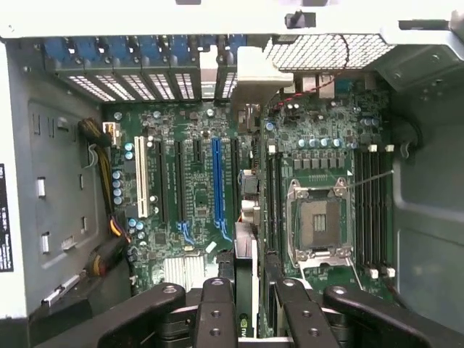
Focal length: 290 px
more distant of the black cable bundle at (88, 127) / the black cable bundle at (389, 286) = the black cable bundle at (389, 286)
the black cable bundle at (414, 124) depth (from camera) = 29.8 centimetres
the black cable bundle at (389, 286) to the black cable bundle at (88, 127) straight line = 35.8 centimetres
